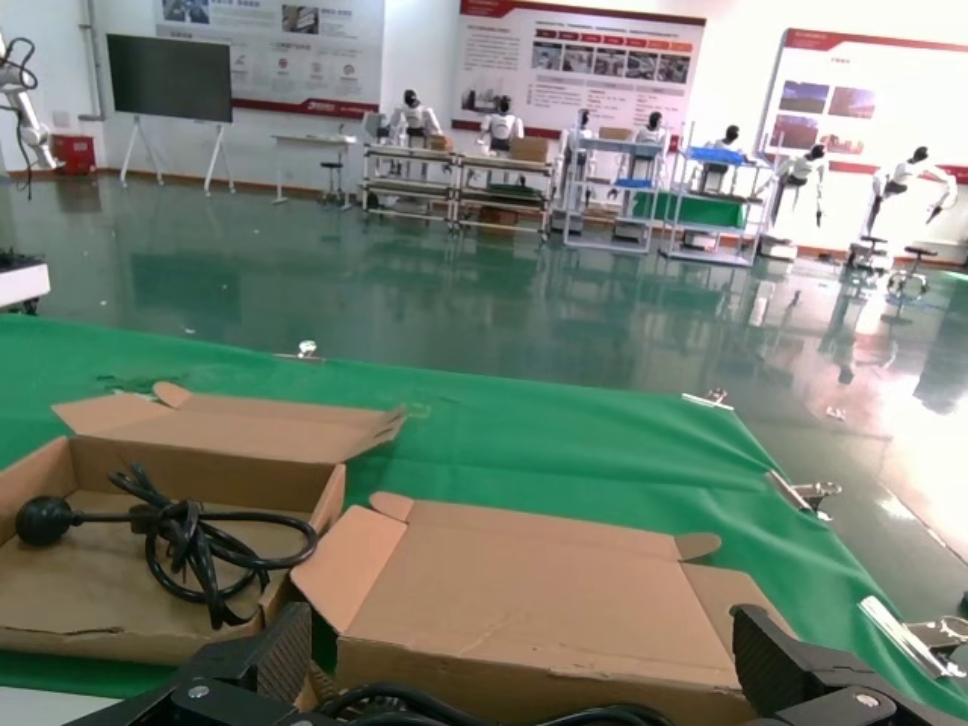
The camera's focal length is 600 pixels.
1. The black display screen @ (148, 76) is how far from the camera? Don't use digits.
Six hundred thirty-six centimetres
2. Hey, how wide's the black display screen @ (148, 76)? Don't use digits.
Seventy-eight centimetres
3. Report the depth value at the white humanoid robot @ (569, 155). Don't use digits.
Six hundred fifty-three centimetres
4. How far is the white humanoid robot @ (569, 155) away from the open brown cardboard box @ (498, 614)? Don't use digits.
Six hundred seventy centimetres
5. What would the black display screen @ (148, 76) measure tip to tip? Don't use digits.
One hundred twenty-six centimetres
